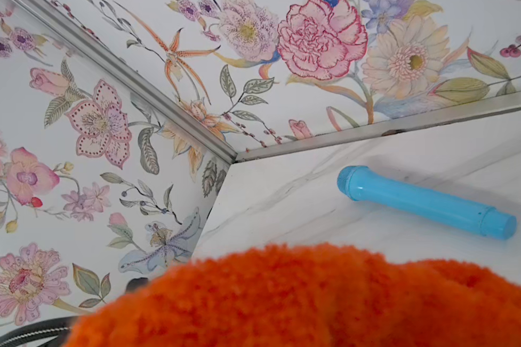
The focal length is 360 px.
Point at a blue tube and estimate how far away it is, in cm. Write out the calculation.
Pixel: (426, 202)
Edge pixels: (337, 176), (514, 232)
Span in pixels = sqrt((514 - 337)^2 + (232 - 176)^2) = 186 px
True span ≈ 22.6 cm
Distance = focal length * true span / span in pixels = 360 * 22.6 / 186 = 43.7 cm
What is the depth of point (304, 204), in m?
0.638
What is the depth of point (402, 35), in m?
0.461
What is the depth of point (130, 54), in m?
0.760
